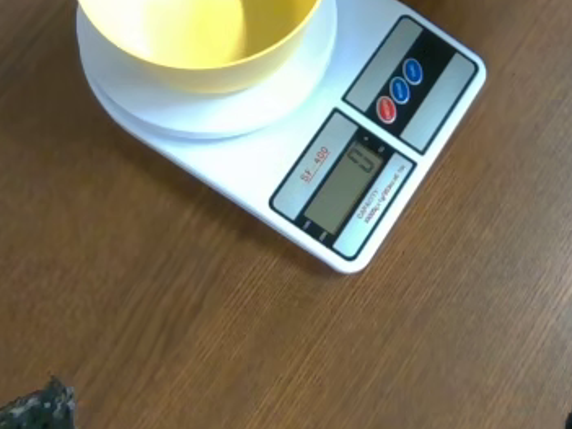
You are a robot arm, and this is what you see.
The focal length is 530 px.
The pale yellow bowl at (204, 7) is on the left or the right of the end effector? Left.
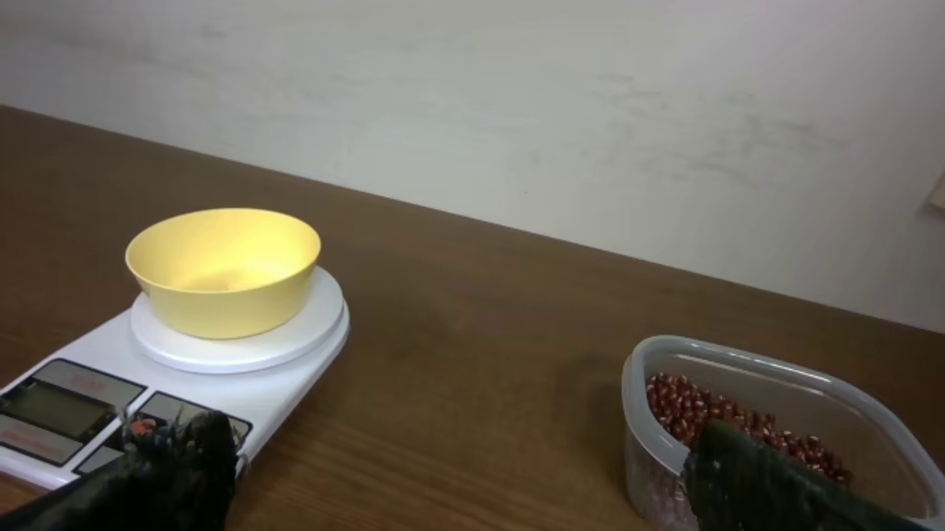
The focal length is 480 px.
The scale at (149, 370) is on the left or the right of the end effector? Left.
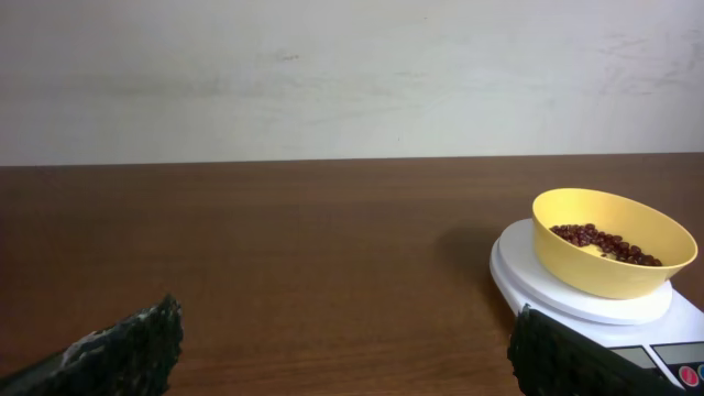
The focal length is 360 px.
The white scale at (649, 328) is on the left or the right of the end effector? Right.
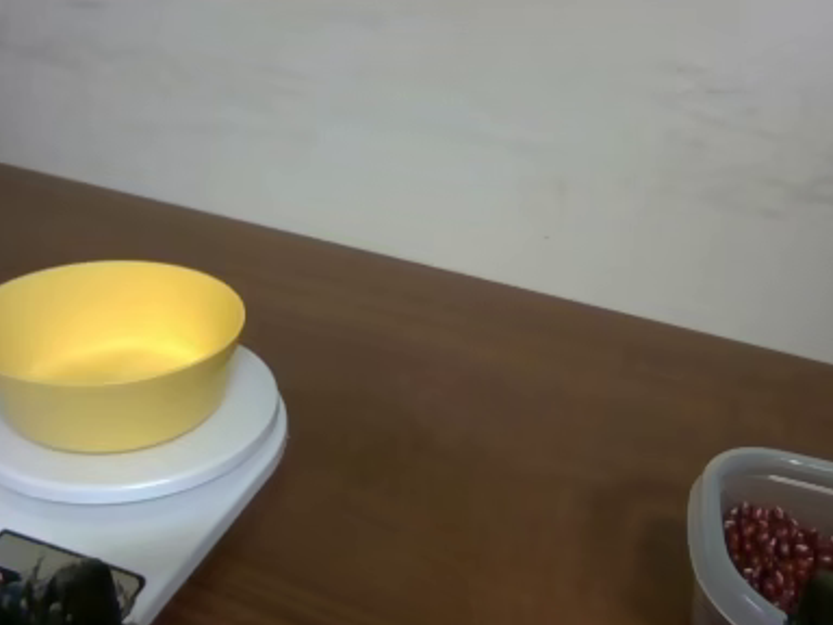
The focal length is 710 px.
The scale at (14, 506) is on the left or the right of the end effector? Left.
